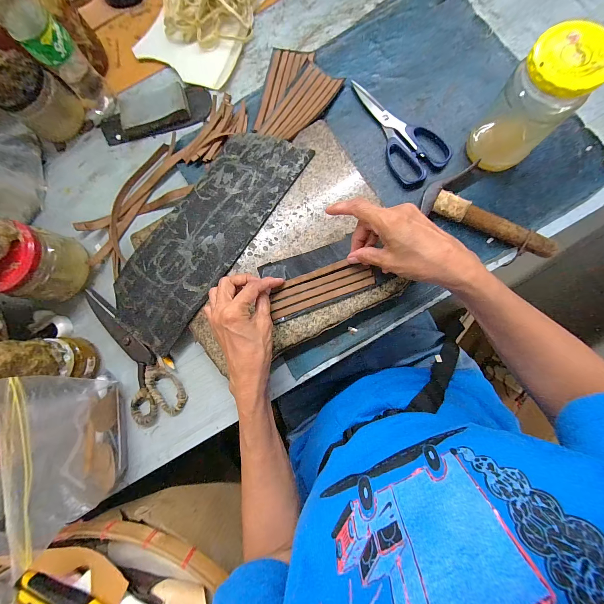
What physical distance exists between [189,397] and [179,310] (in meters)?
0.12

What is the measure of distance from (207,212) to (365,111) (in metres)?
0.27

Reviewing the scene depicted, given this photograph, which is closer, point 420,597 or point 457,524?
point 420,597

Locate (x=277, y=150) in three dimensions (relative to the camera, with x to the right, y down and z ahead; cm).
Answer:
(-3.4, -21.1, 36.6)

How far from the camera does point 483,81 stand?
1.218 ft

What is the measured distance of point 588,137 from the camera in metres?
0.34

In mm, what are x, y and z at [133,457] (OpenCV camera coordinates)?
(-235, 217, 364)

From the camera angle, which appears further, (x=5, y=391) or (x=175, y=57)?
(x=175, y=57)

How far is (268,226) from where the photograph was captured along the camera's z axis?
35.8 cm

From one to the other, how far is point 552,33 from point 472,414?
0.41 meters

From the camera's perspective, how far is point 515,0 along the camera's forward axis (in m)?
0.38

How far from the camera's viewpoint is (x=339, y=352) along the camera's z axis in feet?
1.16

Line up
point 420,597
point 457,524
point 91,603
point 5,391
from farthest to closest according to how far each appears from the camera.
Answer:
point 91,603, point 5,391, point 457,524, point 420,597

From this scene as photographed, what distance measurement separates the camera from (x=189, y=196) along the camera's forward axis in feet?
1.22

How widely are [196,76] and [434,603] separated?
2.114ft

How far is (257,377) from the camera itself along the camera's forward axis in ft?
0.95

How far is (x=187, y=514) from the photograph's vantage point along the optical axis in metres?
0.38

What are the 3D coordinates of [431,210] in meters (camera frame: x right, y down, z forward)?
(0.170, -0.121, 0.345)

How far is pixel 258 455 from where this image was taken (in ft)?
0.96

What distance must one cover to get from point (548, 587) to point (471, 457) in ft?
0.25

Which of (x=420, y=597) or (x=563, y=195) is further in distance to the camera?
(x=563, y=195)

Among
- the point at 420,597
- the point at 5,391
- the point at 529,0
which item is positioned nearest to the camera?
the point at 420,597

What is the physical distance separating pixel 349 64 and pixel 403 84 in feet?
0.29
